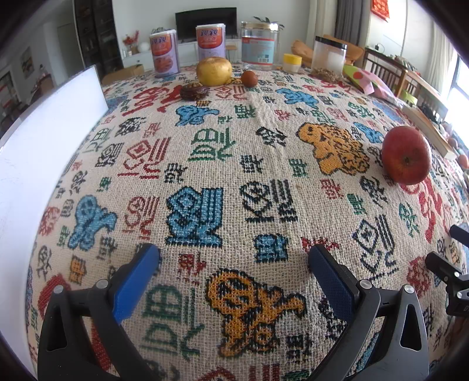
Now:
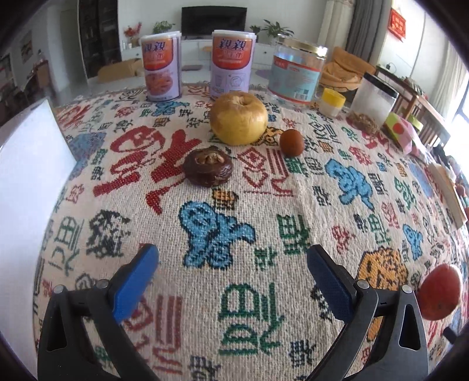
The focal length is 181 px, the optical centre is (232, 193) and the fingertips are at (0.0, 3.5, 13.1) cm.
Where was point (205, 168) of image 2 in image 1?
[191, 88]
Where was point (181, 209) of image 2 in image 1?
[177, 109]
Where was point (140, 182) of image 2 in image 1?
[153, 105]
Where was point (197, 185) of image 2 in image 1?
[187, 100]
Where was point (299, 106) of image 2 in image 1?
[265, 68]
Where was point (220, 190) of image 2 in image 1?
[201, 101]
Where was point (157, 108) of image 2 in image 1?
[163, 79]
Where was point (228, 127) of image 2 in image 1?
[204, 72]
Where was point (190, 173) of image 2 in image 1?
[183, 94]
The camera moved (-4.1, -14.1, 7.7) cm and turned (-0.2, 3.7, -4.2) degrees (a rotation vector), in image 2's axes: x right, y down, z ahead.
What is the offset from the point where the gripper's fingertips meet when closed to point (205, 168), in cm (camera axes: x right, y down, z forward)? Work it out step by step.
In image 1: (191, 88)
Lens distortion: too large to triangulate
Depth ≈ 15.2 cm
Right of the camera = (x − centre x) × depth / focal length = (205 − 232) × 15.2 / 181 = -2.3 cm
Down from the camera = (y − centre y) × depth / focal length = (168 − 193) × 15.2 / 181 = -2.1 cm
From the fingertips = (right, down, depth) − fingertips = (-2.3, -2.1, 15.2) − (0.0, 3.5, 13.1) = (-2.3, -5.6, 2.1) cm
Between the fingers? no
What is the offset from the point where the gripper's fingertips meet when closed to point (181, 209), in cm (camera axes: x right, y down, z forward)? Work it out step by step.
In image 1: (177, 109)
Lens distortion: too large to triangulate
Depth ≈ 14.7 cm
Right of the camera = (x − centre x) × depth / focal length = (181 − 232) × 14.7 / 181 = -4.1 cm
Down from the camera = (y − centre y) × depth / focal length = (209 − 193) × 14.7 / 181 = 1.3 cm
From the fingertips = (right, down, depth) − fingertips = (-4.1, 1.3, 14.7) − (0.0, 3.5, 13.1) = (-4.1, -2.2, 1.6) cm
Between the fingers? no
